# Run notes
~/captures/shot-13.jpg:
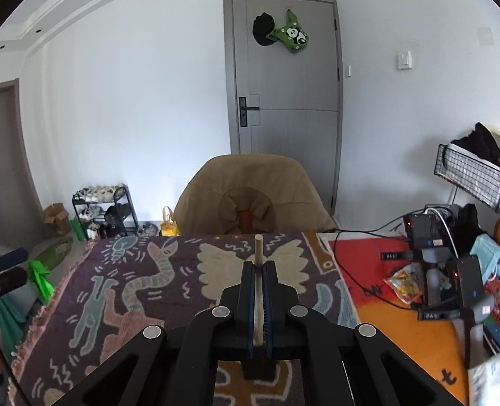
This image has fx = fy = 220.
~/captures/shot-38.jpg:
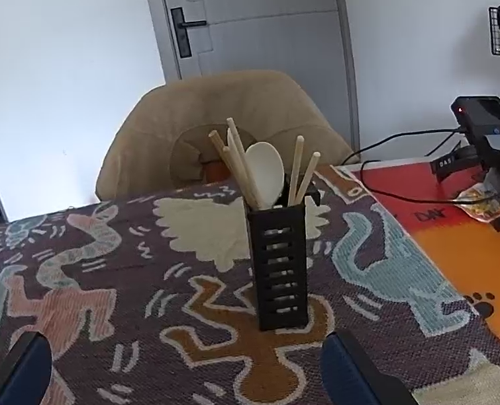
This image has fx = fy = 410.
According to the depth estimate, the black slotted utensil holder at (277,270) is 0.34 m from the camera.
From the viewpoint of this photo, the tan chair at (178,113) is 0.90 m away.
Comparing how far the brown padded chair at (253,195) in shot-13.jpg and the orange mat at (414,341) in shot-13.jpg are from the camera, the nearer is the orange mat.
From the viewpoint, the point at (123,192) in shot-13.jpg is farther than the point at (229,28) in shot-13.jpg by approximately 0.51 m.
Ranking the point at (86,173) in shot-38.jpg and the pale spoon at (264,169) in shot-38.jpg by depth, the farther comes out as the point at (86,173) in shot-38.jpg.
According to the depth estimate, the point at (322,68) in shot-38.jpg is 1.86 m from the camera.
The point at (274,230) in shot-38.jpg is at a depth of 0.33 m.
